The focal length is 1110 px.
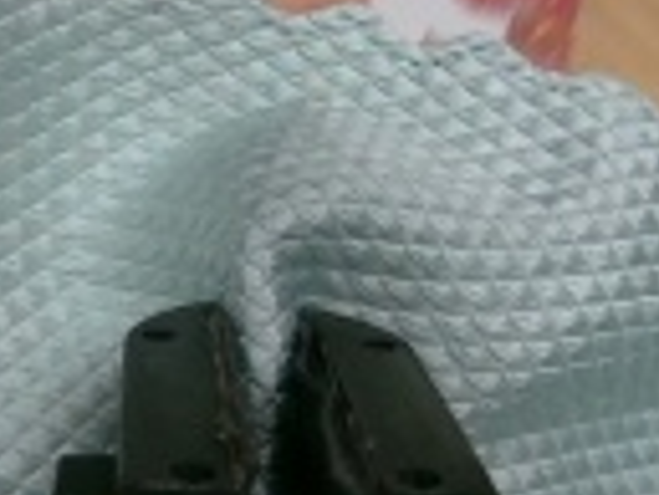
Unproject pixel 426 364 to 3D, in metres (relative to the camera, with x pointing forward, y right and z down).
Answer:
(0.099, 0.008, 0.010)

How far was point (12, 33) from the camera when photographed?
9.6cm

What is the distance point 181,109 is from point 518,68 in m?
0.033

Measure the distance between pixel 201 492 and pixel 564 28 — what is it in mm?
102

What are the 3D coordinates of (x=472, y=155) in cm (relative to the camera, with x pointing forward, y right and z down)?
(10.8, 1.3, -0.8)

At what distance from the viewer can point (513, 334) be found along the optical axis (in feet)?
0.335

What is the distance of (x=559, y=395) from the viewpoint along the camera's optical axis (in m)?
0.105

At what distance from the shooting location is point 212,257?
0.314ft

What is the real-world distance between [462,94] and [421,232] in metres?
0.018

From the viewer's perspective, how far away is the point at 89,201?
97 millimetres

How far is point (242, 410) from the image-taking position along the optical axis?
0.289ft

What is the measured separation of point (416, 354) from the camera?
0.093 metres

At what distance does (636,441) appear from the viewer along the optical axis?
109 mm

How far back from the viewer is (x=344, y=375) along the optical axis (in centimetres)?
8.4

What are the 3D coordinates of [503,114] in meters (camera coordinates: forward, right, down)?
(0.110, 0.016, -0.012)

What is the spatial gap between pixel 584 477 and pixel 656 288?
0.76 inches

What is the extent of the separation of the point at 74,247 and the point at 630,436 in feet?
0.181
